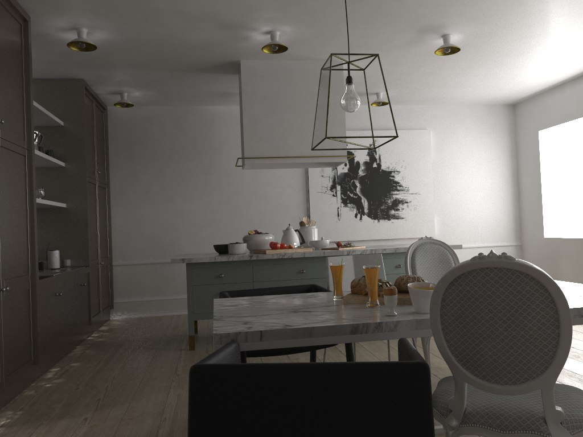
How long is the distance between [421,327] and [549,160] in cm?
509

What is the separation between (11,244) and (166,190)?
2863 mm

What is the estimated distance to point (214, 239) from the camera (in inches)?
229

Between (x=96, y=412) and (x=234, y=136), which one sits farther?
(x=234, y=136)

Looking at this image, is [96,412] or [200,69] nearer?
[96,412]

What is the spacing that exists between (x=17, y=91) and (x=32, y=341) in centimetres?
156

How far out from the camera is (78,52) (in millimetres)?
3985

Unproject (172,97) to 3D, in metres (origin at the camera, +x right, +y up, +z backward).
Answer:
(-1.28, 1.30, -5.41)

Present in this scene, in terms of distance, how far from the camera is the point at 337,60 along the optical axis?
443 cm

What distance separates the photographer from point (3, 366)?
2735 millimetres

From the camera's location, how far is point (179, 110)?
5.79m

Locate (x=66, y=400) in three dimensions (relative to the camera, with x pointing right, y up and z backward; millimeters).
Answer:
(-1262, -1022, -2838)

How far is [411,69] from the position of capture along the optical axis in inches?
188

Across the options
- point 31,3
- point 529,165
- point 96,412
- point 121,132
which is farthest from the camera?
point 529,165

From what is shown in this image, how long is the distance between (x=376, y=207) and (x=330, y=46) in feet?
8.04

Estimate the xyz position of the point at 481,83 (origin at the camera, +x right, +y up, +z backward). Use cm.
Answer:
(202, 144, -536)

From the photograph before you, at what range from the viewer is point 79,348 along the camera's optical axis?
4.16 meters

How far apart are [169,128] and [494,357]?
500 centimetres

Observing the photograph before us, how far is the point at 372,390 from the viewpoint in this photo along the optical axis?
3.77 ft

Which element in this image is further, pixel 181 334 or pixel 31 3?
pixel 181 334

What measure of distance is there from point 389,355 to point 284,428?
6.60 feet

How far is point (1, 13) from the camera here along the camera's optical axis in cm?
292

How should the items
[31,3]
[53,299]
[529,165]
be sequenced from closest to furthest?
[31,3] < [53,299] < [529,165]
